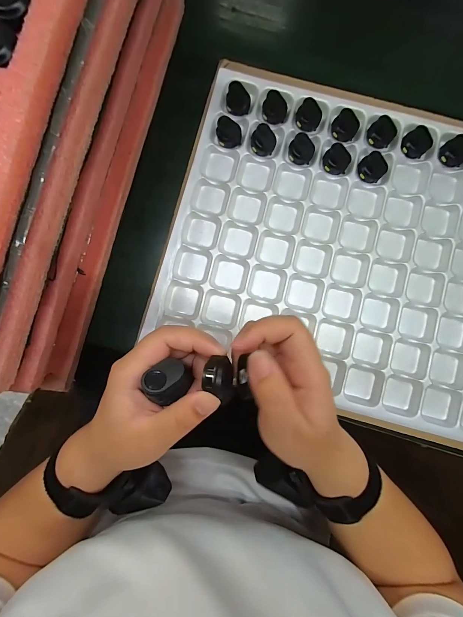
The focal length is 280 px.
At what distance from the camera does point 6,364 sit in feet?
0.690

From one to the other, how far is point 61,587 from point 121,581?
0.126 ft

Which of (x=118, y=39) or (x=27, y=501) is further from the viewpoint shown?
(x=27, y=501)

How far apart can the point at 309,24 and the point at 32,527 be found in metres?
2.555

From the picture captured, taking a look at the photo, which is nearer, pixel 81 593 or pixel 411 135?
pixel 81 593

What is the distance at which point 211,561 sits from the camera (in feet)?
0.710

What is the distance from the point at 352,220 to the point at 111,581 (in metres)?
0.399

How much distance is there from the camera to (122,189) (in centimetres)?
32.4

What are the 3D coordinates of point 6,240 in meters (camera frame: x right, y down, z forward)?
(-0.149, -0.045, 0.182)

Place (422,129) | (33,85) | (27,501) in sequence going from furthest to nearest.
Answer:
(422,129) → (27,501) → (33,85)

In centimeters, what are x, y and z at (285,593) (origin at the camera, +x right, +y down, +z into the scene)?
(3.7, 19.5, 20.0)

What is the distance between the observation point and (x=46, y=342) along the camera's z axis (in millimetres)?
245

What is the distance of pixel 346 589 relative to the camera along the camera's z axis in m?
0.224

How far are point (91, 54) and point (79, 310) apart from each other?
0.230m

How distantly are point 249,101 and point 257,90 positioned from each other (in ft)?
0.051

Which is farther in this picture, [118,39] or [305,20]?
[305,20]

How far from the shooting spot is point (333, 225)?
13.43 inches

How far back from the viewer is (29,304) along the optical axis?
21.5 cm

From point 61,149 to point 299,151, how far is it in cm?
25.4

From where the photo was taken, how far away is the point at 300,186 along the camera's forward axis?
34.5 centimetres

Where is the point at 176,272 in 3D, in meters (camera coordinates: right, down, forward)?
(-0.066, -0.043, 0.334)

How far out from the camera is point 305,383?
0.178 metres

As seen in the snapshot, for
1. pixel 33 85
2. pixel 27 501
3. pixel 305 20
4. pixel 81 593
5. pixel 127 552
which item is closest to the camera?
pixel 33 85
